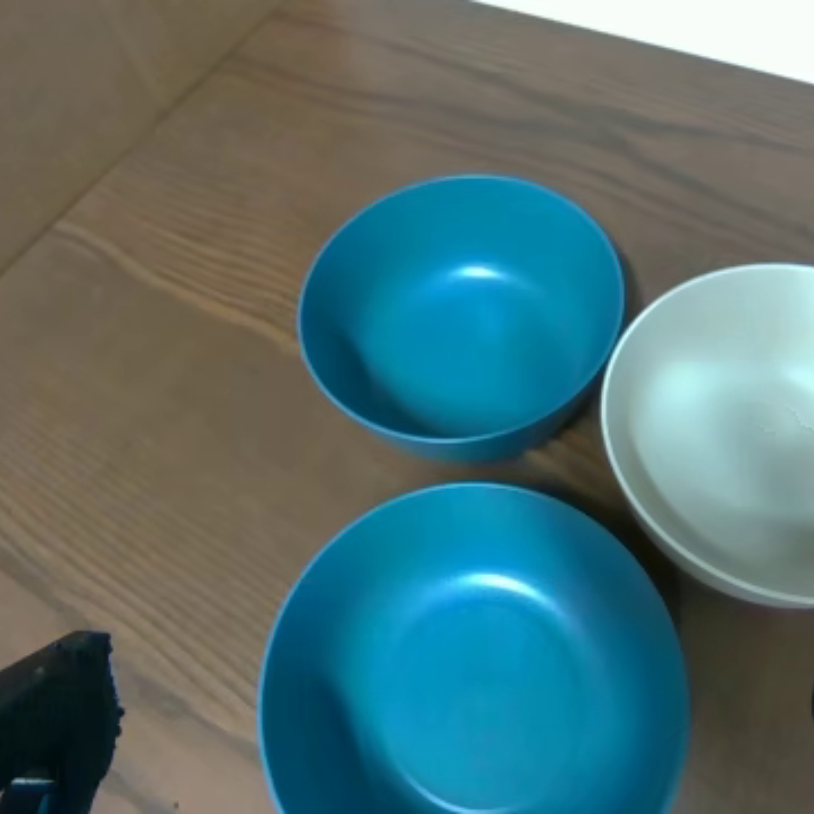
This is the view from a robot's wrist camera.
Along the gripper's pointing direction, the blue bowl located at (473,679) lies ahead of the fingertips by 7.1 inches.
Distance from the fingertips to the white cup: 13.7 inches.
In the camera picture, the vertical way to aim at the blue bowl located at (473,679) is down.
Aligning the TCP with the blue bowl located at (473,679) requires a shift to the right.
